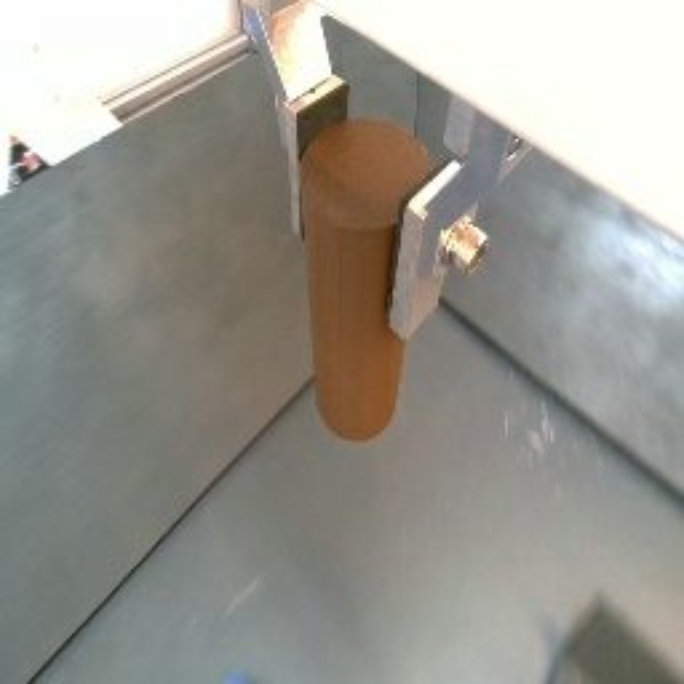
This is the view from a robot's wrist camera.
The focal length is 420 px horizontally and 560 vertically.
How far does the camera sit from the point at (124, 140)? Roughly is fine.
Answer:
Around 12 in
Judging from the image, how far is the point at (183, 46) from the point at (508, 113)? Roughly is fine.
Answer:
Around 35 in
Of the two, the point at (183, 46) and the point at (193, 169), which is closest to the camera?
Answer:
The point at (193, 169)
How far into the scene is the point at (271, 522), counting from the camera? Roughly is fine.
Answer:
Around 13 in
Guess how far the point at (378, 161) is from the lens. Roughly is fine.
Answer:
Around 5 in
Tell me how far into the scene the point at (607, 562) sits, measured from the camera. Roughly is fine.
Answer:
Around 12 in
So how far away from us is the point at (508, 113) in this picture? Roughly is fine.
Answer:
Around 3 in
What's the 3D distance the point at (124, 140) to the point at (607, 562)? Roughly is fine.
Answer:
Around 17 in
